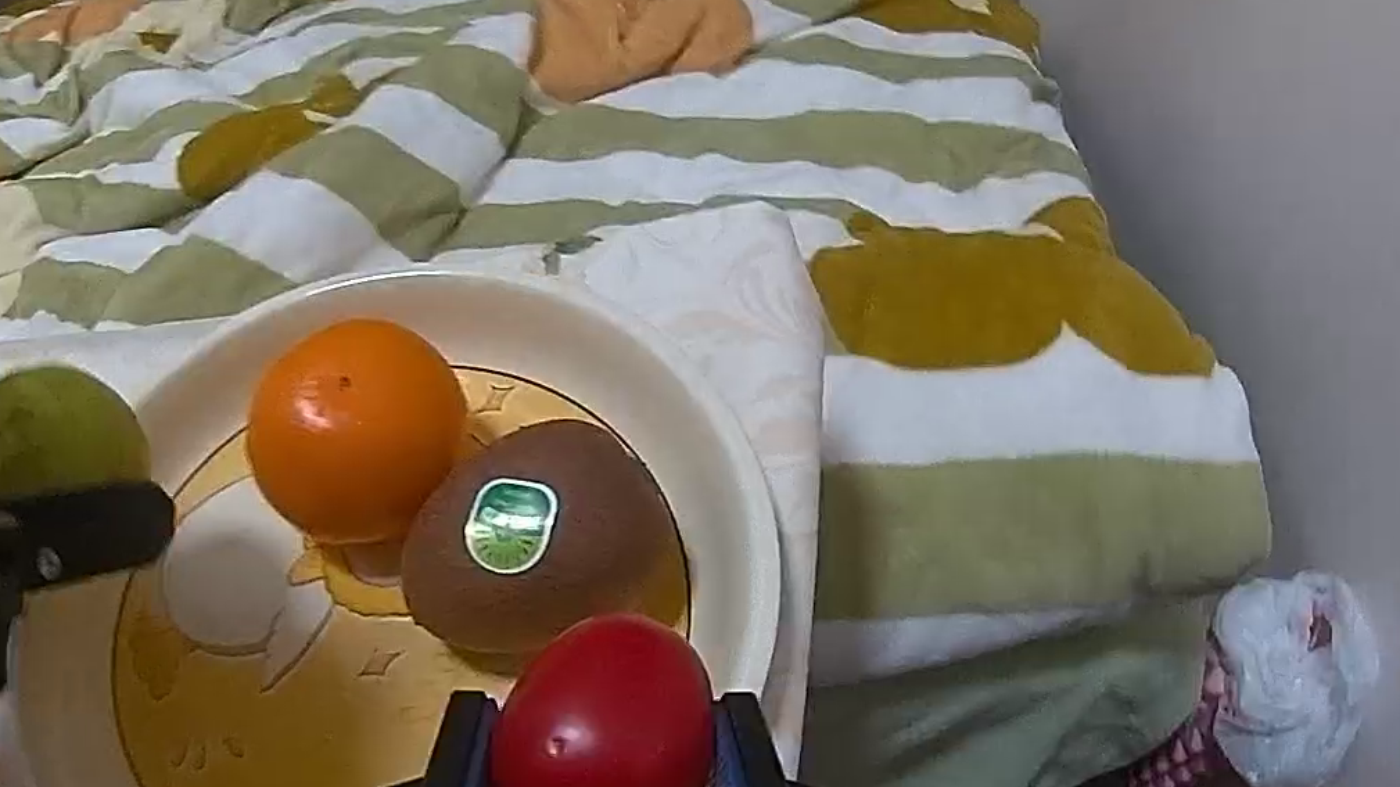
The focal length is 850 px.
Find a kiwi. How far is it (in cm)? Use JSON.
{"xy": [544, 532], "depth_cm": 17.9}
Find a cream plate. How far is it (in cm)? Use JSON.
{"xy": [244, 689], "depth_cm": 20.8}
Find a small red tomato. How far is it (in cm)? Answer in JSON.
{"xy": [598, 758], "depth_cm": 10.5}
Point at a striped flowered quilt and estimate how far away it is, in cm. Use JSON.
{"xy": [329, 94], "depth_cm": 67.7}
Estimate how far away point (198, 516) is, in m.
0.239
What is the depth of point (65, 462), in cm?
15.3
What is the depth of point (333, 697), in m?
0.206
